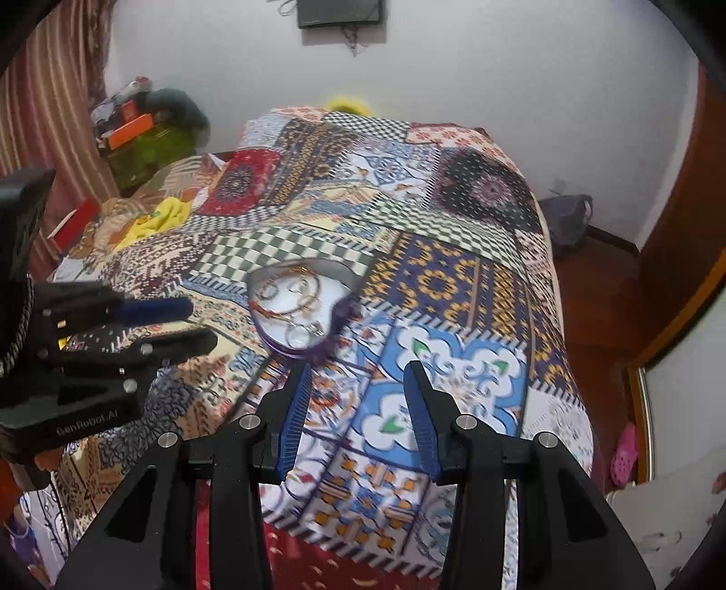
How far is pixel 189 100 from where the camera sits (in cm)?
109.8

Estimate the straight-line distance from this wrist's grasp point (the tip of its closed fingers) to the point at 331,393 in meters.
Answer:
0.089

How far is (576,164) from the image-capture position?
105.0 cm

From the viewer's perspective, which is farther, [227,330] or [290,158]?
[290,158]

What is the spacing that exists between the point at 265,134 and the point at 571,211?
1.378 metres

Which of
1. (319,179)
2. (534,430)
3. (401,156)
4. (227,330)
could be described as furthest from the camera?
(401,156)

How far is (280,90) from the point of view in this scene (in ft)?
3.781

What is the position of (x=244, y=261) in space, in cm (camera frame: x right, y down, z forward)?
(-12.4, -4.3, 29.7)

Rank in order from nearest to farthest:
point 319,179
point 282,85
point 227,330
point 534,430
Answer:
point 534,430, point 227,330, point 319,179, point 282,85

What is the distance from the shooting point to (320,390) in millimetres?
210

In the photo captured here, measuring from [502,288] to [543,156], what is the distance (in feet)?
4.638

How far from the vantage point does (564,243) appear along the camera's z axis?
1.042m

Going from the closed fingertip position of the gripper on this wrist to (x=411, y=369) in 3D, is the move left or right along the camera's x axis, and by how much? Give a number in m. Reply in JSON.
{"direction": "right", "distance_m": 0.022}

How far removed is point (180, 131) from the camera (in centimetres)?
122.9

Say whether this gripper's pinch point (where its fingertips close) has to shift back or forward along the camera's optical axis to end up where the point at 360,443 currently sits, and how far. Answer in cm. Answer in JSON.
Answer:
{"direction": "forward", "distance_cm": 4.8}

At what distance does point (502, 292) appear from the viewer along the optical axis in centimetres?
27.7

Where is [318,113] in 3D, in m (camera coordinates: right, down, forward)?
(-0.104, -0.545, 0.684)

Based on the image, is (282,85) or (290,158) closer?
(290,158)

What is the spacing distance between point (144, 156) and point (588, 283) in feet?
8.170

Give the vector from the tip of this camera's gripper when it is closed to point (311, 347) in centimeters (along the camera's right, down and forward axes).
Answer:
(-3.3, -0.1, 7.3)

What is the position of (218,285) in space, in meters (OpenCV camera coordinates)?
(-0.149, -0.016, 0.283)

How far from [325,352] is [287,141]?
57.1 cm

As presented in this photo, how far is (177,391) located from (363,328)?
174 mm

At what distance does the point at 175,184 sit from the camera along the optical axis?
883 millimetres

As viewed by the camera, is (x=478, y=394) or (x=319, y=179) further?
(x=319, y=179)

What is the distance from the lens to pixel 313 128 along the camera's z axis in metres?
0.610

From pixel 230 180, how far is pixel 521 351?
0.677 metres
